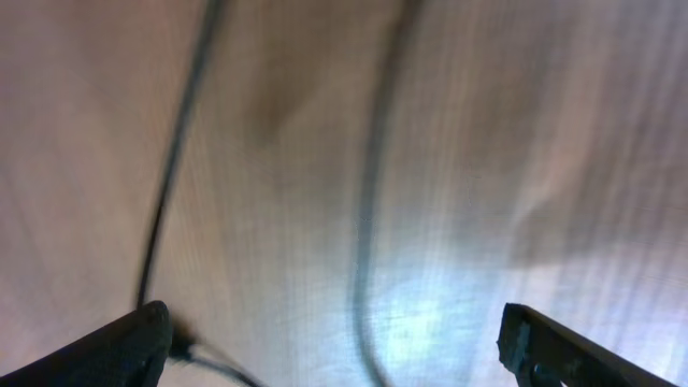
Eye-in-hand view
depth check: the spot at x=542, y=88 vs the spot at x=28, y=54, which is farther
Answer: spot at x=28, y=54
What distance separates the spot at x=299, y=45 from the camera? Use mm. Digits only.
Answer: 110
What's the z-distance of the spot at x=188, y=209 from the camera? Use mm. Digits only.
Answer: 152
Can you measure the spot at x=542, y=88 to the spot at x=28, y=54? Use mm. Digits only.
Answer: 206
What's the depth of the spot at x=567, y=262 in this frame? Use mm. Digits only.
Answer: 103
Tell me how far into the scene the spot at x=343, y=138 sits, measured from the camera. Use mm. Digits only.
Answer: 115
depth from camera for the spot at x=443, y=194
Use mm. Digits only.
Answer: 110
